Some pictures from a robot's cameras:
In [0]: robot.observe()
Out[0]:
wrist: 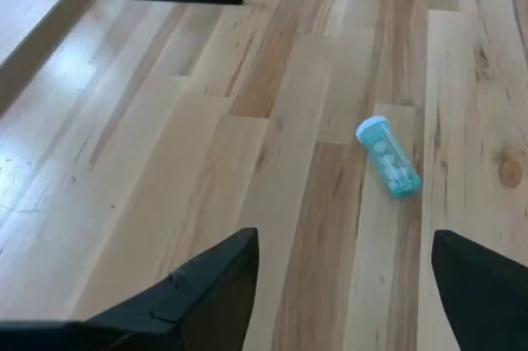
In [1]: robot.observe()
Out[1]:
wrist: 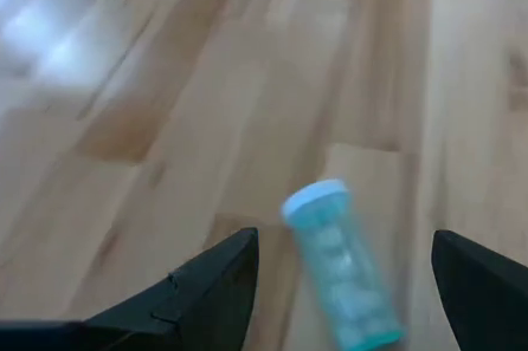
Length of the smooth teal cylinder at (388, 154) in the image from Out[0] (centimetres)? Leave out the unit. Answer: 6.7
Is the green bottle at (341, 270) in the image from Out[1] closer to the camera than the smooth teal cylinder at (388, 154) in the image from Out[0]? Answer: yes
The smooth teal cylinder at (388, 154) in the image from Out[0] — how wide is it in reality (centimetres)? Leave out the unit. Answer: 2.5
